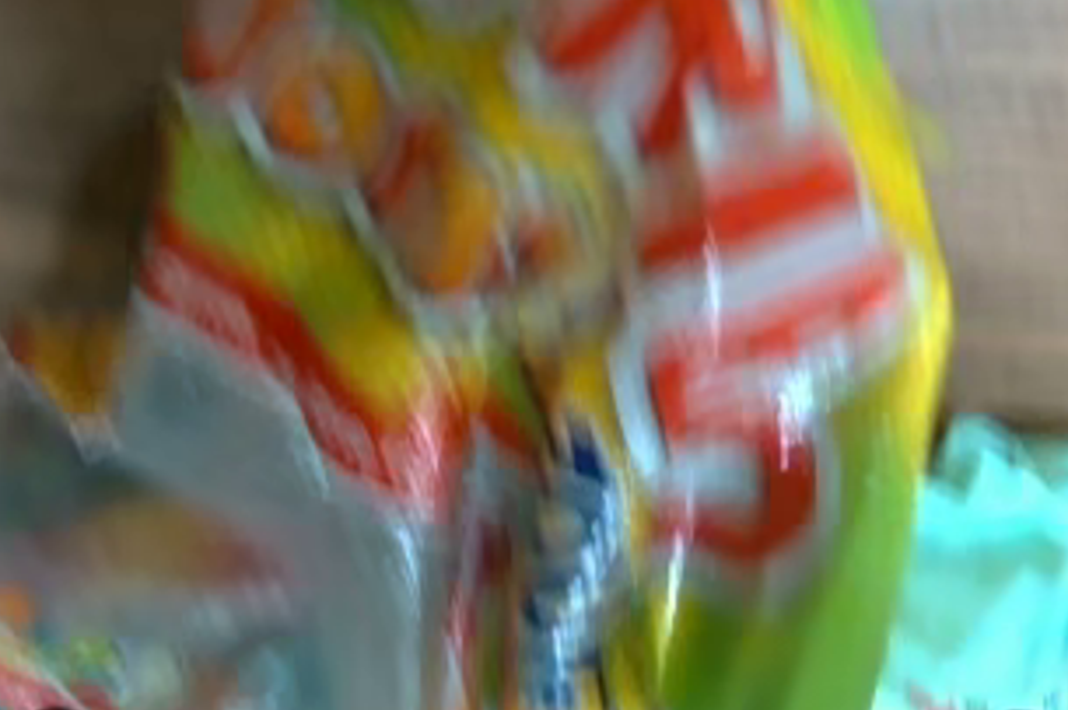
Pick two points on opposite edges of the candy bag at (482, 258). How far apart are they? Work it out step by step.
True size ≈ 6.9 cm
Edge pixels: (162, 202), (945, 341)
Apparent size = √((945 − 162)² + (341 − 202)²) = 795 px
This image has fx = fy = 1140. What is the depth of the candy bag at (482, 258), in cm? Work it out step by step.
Depth = focal length × true size ÷ apparent size = 1140 × 6.9 ÷ 795 = 9.9 cm
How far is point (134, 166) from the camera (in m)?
0.138
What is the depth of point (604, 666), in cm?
11.2
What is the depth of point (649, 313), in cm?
9.2
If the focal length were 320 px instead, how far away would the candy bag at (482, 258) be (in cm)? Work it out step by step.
Depth = focal length × true size ÷ apparent size = 320 × 6.9 ÷ 795 = 2.8 cm
